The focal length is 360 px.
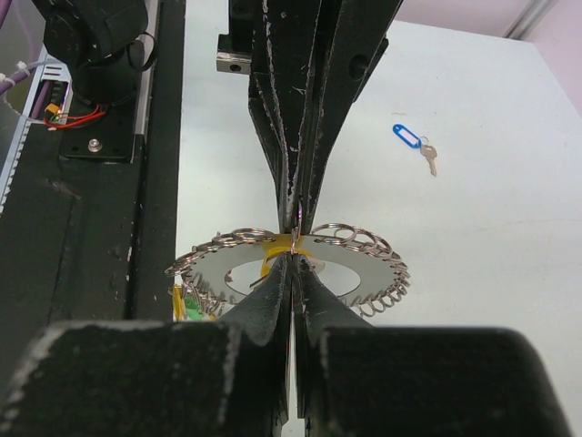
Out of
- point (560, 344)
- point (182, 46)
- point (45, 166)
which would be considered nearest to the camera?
point (45, 166)

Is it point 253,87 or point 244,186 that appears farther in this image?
point 244,186

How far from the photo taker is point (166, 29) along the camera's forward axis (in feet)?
1.68

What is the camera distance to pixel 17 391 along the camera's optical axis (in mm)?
31

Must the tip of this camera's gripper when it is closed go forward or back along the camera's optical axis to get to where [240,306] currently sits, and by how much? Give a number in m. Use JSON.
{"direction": "back", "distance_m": 0.059}

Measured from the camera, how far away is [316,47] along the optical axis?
140 mm

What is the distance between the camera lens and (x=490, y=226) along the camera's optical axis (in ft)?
1.55

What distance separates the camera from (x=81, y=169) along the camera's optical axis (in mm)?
371

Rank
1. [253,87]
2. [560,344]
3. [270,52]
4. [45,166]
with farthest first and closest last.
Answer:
[560,344], [45,166], [253,87], [270,52]

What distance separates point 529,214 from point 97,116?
576mm

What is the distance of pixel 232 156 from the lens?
0.43 meters

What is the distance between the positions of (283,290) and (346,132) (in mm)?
426

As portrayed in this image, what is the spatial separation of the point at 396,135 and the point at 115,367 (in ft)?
1.73

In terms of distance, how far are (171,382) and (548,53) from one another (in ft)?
3.05

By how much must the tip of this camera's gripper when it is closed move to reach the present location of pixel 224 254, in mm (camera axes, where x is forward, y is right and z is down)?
(40, -37, 1)

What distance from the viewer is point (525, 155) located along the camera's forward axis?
56.2 centimetres

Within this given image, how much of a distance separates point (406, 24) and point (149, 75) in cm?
48.6

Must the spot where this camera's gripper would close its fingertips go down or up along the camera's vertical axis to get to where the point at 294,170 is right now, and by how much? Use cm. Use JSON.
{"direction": "up", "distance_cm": 3.9}

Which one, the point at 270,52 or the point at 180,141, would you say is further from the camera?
the point at 180,141

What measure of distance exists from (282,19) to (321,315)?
4.10 inches

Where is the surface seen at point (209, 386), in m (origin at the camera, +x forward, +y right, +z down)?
(0.031, -0.008, 0.015)

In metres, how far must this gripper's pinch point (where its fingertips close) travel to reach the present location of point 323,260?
0.06

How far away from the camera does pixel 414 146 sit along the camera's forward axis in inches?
20.17

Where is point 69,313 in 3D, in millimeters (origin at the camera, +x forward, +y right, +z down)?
(303, -194, 80)

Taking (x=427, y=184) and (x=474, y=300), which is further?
(x=427, y=184)

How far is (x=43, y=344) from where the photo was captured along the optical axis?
3.4 centimetres

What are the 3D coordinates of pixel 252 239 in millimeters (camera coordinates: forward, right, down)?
(179, -21, 9)
